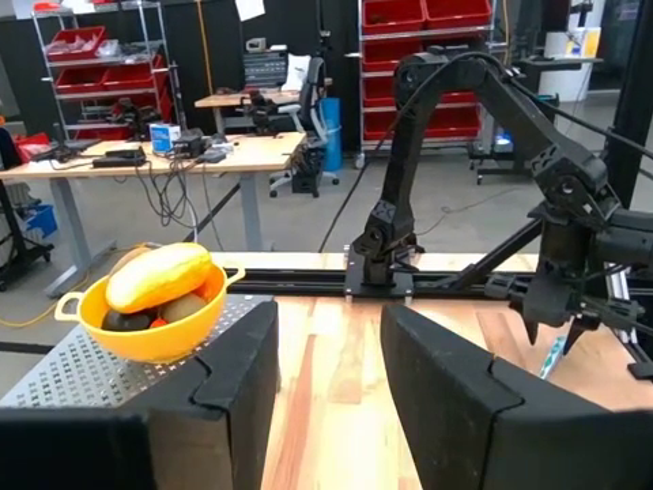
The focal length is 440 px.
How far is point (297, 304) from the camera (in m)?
0.83
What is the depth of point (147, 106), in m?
4.85
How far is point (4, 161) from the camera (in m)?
2.43
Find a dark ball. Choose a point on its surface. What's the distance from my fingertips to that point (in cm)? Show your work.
Where the fingertips would meet: at (332, 326), depth ≈ 11.0 cm
Dark ball: at (132, 321), depth ≈ 43.2 cm
Ahead = object depth - fingertip depth = 43.2 - 11.0 = 32.2 cm
Right of the fingertips ≈ -16.7 cm
Down from the fingertips ≈ 5.2 cm
Distance = √(ahead² + right² + down²) = √(32.2² + (-16.7)² + 5.2²) = 36.6 cm
